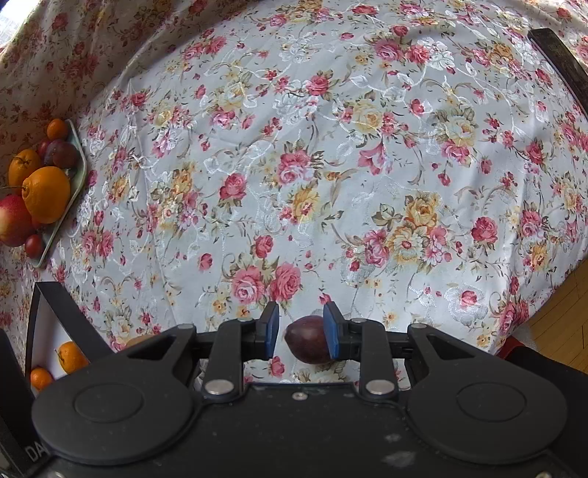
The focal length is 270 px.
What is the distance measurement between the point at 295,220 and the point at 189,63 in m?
0.213

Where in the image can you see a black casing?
(22,446)

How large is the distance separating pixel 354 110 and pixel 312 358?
0.619ft

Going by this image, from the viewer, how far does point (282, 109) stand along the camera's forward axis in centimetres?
21.4

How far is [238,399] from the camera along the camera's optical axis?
0.173ft

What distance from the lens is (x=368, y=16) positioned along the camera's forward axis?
0.691ft

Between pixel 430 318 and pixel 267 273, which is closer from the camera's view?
pixel 430 318

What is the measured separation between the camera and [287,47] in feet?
0.723

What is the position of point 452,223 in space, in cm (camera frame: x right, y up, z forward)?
(11.6, 1.4, 18.8)

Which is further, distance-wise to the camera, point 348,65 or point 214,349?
point 348,65

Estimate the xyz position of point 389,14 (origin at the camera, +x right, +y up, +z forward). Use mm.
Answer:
(95, 245, 208)

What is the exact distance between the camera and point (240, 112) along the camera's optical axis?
220 mm

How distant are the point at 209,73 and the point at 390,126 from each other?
7.34 inches

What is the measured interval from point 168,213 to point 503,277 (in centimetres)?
28.8

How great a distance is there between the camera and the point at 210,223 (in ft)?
0.707

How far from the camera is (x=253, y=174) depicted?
21.1 centimetres

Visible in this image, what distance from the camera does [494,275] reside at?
6.96 inches

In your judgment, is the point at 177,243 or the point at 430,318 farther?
the point at 177,243
